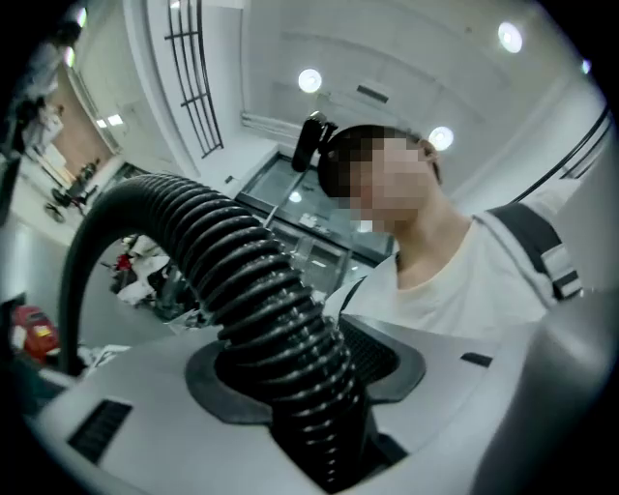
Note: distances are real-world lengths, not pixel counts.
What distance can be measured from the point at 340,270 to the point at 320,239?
73.4 centimetres

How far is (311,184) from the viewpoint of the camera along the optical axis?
11.964ft

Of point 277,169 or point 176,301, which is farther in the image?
point 277,169

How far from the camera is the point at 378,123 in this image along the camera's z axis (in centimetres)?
271.2

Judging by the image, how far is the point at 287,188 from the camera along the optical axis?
135.66 inches

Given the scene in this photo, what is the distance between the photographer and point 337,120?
302.9cm

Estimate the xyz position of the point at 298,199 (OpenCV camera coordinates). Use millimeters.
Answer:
(-220, -1083, 3383)

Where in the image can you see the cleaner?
(35, 328)

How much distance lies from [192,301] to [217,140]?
12.482 feet

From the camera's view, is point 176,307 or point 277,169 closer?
point 176,307

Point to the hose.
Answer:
[260,300]

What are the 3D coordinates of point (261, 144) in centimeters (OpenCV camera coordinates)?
(-124.3, -272.6, 340.2)

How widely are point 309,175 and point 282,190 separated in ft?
3.14

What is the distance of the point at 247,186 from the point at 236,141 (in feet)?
5.23

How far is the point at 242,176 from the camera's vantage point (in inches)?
113.00

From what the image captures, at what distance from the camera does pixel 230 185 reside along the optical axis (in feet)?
8.98

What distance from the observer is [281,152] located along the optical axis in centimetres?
375.2

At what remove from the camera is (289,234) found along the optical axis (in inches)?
112.83
